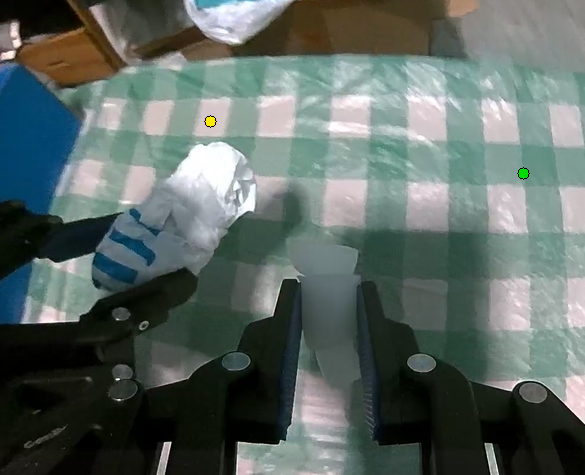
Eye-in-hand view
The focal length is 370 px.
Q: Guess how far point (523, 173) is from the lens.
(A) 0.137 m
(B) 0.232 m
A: B
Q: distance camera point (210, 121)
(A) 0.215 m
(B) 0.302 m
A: B
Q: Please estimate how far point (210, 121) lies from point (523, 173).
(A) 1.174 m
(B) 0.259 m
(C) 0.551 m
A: B
